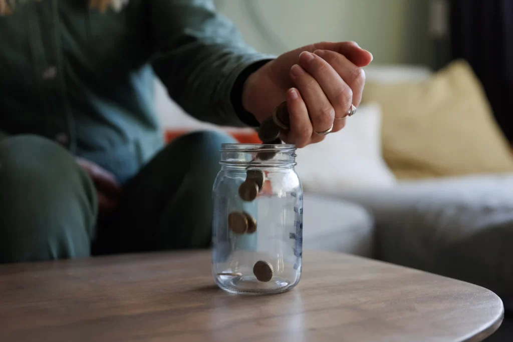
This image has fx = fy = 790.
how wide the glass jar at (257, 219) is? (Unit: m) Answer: 0.079 meters.
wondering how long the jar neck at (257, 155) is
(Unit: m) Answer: 0.064 meters.
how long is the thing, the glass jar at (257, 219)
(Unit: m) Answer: 0.131 meters.
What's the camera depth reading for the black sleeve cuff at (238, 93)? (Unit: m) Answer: 0.819 meters.
